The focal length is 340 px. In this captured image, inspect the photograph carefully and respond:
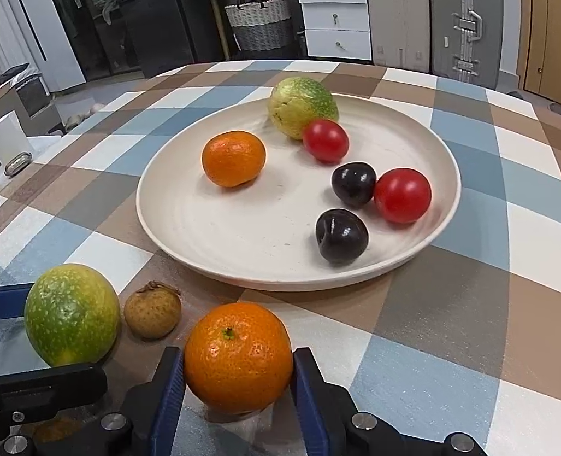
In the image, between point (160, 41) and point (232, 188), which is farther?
point (160, 41)

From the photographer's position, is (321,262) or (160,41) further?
(160,41)

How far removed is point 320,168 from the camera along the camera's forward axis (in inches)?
8.90

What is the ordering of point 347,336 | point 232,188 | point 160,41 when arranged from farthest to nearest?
1. point 160,41
2. point 232,188
3. point 347,336

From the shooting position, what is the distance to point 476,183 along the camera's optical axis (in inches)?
8.21

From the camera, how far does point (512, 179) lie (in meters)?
0.211

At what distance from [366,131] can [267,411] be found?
0.692 ft

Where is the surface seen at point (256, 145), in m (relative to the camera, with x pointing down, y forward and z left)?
(-0.052, 0.207, 0.014)

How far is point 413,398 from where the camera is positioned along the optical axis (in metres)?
0.115

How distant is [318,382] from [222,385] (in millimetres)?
31

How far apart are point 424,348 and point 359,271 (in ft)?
0.155

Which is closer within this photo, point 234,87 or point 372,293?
point 372,293

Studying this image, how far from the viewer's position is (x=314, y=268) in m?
0.164

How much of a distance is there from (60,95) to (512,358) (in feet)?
12.444

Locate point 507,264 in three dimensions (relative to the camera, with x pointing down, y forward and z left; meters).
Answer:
(0.015, 0.157, -0.128)

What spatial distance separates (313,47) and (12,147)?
4.972 ft

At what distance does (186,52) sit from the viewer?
187.8cm

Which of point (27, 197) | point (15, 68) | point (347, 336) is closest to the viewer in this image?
point (347, 336)

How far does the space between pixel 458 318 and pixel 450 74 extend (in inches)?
64.21

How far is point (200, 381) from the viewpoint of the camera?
0.329 ft

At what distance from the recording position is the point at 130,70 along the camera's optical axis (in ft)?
7.411

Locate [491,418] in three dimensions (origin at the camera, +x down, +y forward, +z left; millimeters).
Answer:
(72, 102, -91)

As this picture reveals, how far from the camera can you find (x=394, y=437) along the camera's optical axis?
0.224ft
